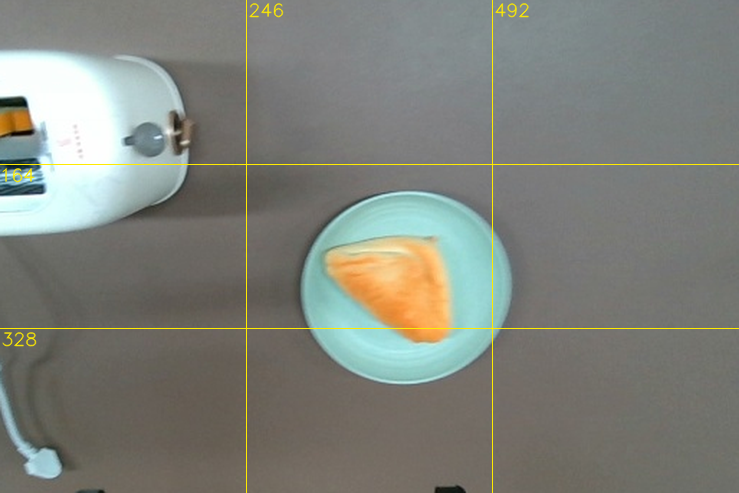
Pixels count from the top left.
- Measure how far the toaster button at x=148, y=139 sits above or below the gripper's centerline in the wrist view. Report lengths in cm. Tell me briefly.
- Just 13.2 centimetres up.
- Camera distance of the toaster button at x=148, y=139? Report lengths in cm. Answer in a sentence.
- It's roughly 39.7 centimetres from the lens.
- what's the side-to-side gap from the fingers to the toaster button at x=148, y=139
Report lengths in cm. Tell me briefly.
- Something like 10.8 centimetres left.
